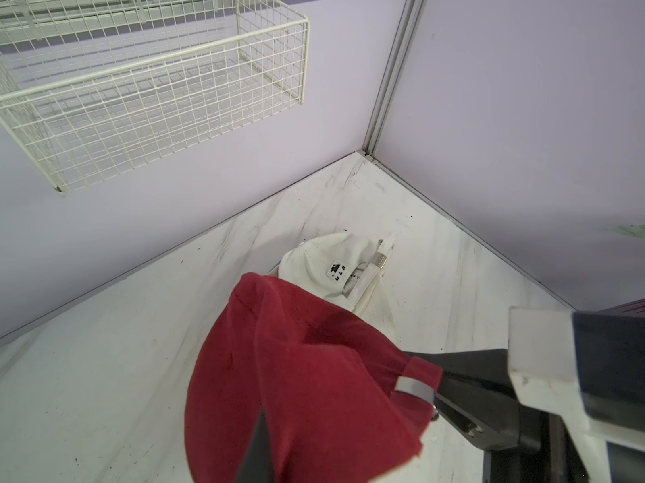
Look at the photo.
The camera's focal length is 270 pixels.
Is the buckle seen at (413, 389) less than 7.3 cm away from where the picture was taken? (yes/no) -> no
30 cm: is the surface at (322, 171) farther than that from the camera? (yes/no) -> yes
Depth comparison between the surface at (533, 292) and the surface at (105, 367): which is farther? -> the surface at (533, 292)
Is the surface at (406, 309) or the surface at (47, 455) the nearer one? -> the surface at (47, 455)
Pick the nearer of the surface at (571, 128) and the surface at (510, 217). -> the surface at (571, 128)
